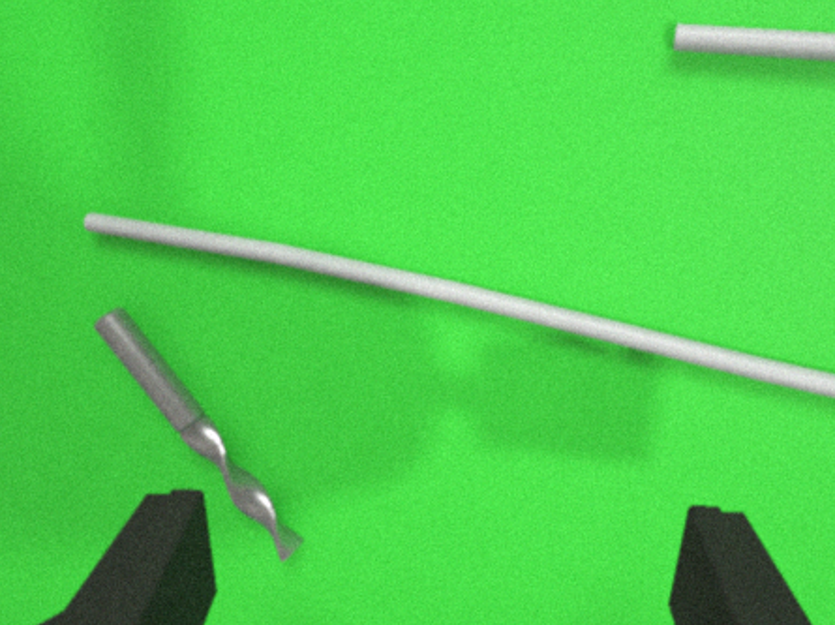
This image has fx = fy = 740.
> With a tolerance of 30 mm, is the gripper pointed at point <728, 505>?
No.
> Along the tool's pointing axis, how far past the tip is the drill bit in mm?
84 mm.
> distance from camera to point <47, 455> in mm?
251 mm.
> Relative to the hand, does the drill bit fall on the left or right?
Left.
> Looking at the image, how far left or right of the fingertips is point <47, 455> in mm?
138 mm to the left.
